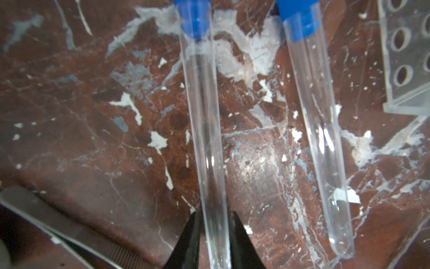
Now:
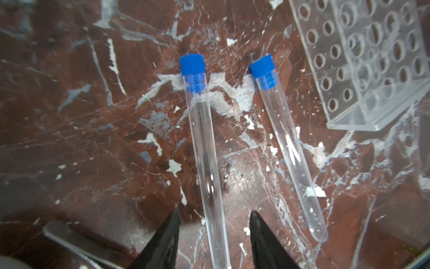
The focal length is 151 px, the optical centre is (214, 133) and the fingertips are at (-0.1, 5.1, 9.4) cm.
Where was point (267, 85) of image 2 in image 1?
[300, 33]
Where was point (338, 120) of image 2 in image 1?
[405, 101]
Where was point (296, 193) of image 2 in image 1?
[319, 193]
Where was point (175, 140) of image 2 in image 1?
[159, 107]
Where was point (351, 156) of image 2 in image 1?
[411, 155]
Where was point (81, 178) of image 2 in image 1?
[43, 141]
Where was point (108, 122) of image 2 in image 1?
[70, 72]
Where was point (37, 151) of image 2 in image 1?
out of view
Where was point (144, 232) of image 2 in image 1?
[121, 213]
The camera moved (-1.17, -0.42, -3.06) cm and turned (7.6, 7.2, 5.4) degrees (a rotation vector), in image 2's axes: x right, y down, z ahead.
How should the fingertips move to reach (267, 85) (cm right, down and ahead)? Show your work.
In image 1: (300, 33)
Lens distortion: small
Without the rotation = (300, 33) rotated by (-7.6, -7.2, -5.4) degrees = (264, 58)
Shift in y = 58 - 85 = -27 px
Pixels from centre = 58 - 133 = -75 px
Depth = (focal length · move down - pixels from centre · move ahead) / shift = (151 · (-0.42) - (-75) · (-3.06)) / (-27) = (-63.42 - 229.5) / (-27) = -292.92 / (-27) = 10.8 cm
Right of the camera ≈ 3.8 cm
Down from the camera ≈ -3.2 cm
From the fingertips = (right, down, depth) - fingertips = (3.8, -3.2, 10.8) - (-0.1, 5.1, 9.4) = (3.9, -8.3, 1.4) cm
Between the fingers? no
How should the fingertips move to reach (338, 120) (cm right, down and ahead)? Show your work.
In image 1: (405, 101)
Lens distortion: small
Without the rotation = (405, 101) rotated by (-7.6, -7.2, -5.4) degrees = (356, 110)
Shift in x = 356 - 338 = 18 px
Pixels from centre = 356 - 214 = 142 px
Depth = (focal length · move right - pixels from centre · move ahead) / shift = (151 · (-1.17) - 142 · (-3.06)) / 18 = (-176.67 - (-434.52)) / 18 = 257.85 / 18 = 14.3 cm
Right of the camera = (x - centre x) · depth / focal length = (338 - 214) · 14.3 / 151 = 11.7 cm
Down from the camera = (y - centre y) · depth / focal length = (120 - 133) · 14.3 / 151 = -1.2 cm
From the fingertips = (right, down, depth) - fingertips = (11.7, -1.2, 14.3) - (-0.1, 5.1, 9.4) = (11.8, -6.3, 4.9) cm
Between the fingers? no
